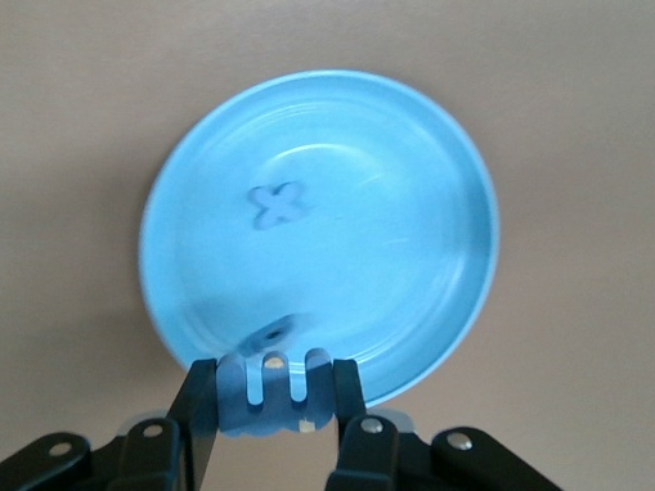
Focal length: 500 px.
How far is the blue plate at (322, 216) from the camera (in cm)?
27.9
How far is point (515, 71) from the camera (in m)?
0.293
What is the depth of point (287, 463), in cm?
32.2
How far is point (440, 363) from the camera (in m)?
0.296
